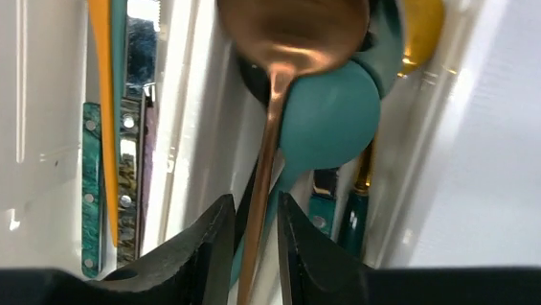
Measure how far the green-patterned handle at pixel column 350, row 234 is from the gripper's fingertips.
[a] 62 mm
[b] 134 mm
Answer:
a
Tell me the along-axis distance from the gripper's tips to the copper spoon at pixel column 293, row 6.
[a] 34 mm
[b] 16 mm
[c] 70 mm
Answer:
a
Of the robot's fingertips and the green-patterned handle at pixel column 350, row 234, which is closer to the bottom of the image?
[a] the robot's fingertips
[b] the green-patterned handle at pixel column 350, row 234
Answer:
b
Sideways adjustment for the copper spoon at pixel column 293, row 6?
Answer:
13 mm to the right
